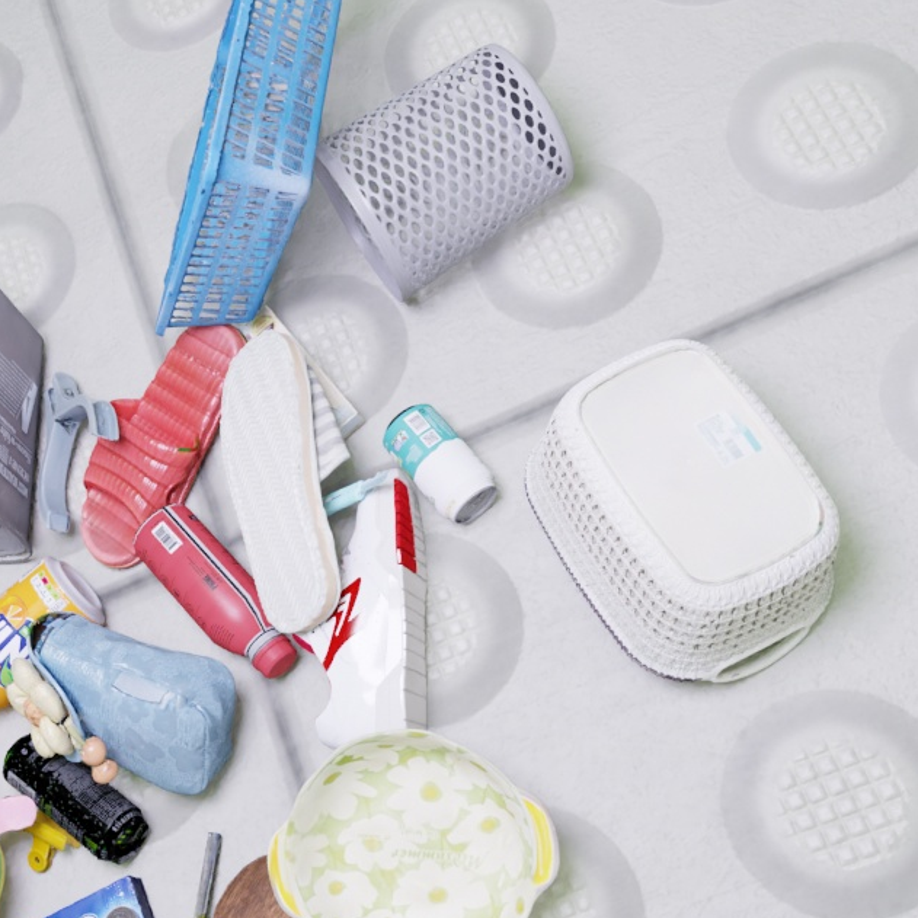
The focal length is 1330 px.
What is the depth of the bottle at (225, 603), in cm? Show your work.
Edges: (150, 516), (288, 672)
Actual span across the line of sight ≈ 17.8 cm
Span in the image = √((288 - 150)² + (672 - 516)²) = 208 px
Depth = focal length × actual span / span in the image = 1330 × 17.8 / 208 = 113.8 cm
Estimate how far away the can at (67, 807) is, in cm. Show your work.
Edges: (11, 746), (139, 849)
Actual span across the line of sight ≈ 13.9 cm
Span in the image = √((139 - 11)² + (849 - 746)²) = 164 px
Depth = focal length × actual span / span in the image = 1330 × 13.9 / 164 = 112.7 cm
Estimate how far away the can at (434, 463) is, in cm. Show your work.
Edges: (397, 415), (483, 513)
Actual span across the line of sight ≈ 11.1 cm
Span in the image = √((483 - 397)² + (513 - 415)²) = 130 px
Depth = focal length × actual span / span in the image = 1330 × 11.1 / 130 = 113.6 cm
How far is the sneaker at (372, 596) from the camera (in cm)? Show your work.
Edges: (367, 496), (367, 736)
Actual span across the line of sight ≈ 19.7 cm
Span in the image = 736 - 496 = 240 px
Depth = focal length × actual span / span in the image = 1330 × 19.7 / 240 = 109.2 cm
